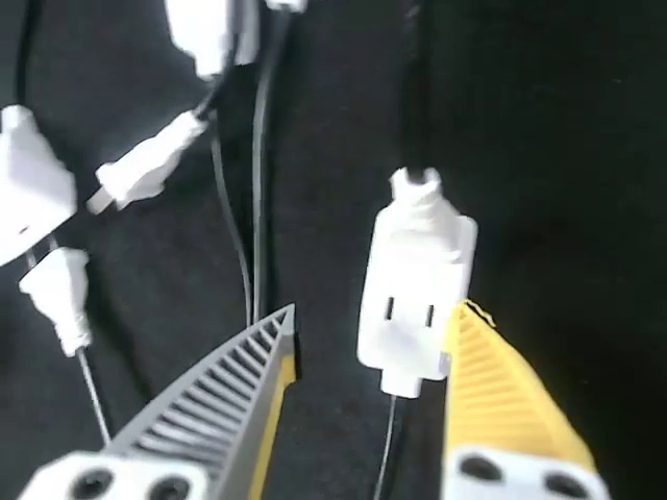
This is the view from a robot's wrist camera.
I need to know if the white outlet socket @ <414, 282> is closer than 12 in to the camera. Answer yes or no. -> yes
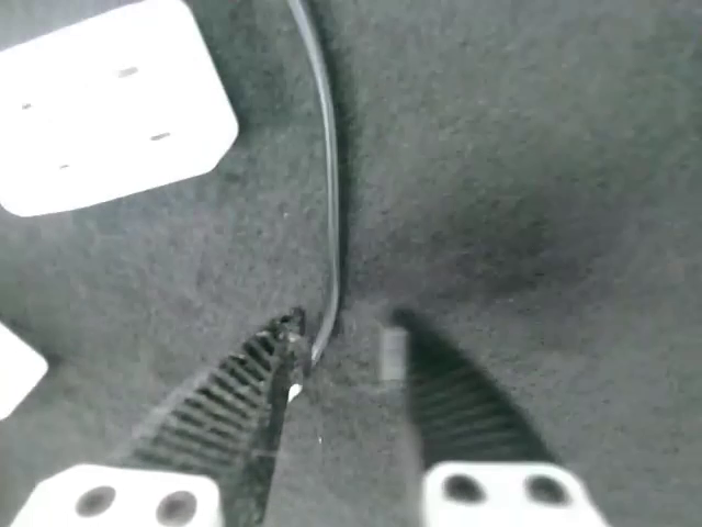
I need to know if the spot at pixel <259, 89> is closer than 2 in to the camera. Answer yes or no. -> no
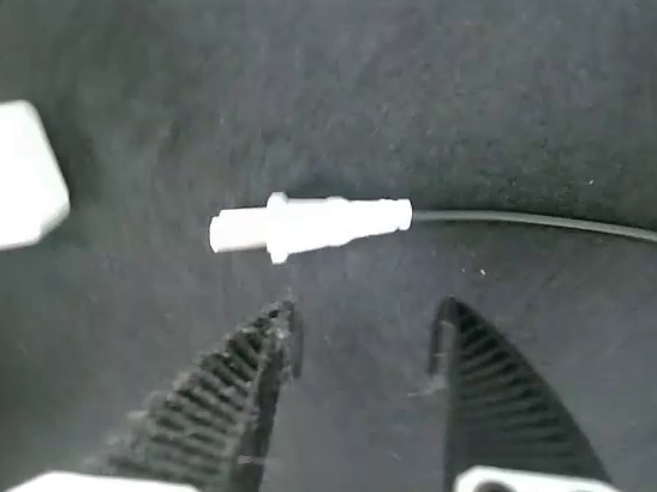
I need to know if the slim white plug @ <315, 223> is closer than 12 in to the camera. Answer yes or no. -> yes
